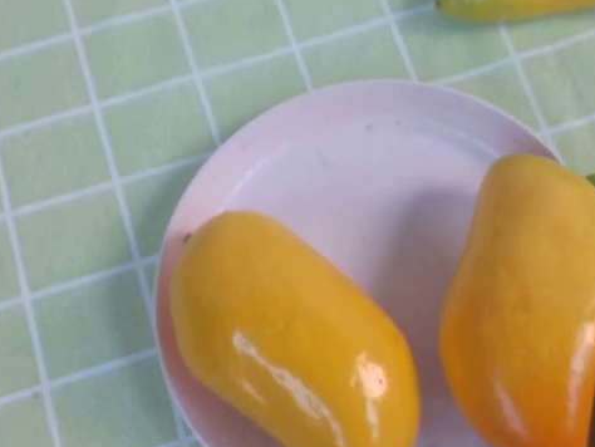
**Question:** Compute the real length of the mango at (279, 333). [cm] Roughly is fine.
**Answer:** 11

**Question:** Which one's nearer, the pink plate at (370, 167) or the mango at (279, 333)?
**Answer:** mango

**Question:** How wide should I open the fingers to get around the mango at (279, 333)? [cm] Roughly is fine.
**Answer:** 6

